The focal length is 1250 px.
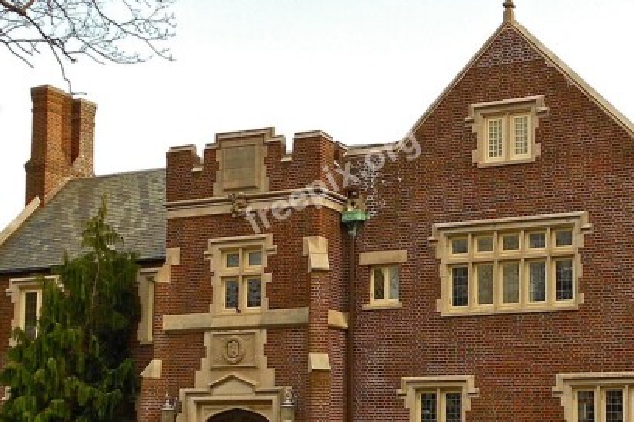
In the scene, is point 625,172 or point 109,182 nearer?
point 625,172

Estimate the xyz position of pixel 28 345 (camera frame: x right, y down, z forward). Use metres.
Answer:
(-6.49, 3.04, 28.50)

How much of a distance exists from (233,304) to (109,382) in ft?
12.5

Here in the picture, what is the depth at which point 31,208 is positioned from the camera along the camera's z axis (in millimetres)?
34249

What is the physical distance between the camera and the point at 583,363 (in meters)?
22.7

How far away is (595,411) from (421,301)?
4.12 m

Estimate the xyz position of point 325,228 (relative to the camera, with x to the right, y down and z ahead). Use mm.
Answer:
(175, 360, 25217)

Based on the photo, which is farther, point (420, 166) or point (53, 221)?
point (53, 221)

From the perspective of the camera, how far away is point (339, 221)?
1016 inches

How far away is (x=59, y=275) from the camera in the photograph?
2878 cm

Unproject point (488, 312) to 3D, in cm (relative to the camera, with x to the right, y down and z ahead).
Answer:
(329, 195, 2380)

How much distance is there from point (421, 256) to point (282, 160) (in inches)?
138

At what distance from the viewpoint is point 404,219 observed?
2509 cm

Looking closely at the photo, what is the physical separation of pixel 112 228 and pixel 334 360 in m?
7.50

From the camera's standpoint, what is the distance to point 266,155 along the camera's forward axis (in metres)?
25.9

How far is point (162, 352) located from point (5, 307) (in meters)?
7.04

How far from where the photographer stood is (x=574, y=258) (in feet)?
76.1

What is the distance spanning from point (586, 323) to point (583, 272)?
96cm

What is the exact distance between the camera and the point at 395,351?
81.0 feet

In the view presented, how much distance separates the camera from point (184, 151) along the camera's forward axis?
26830mm

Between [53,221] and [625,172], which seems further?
[53,221]
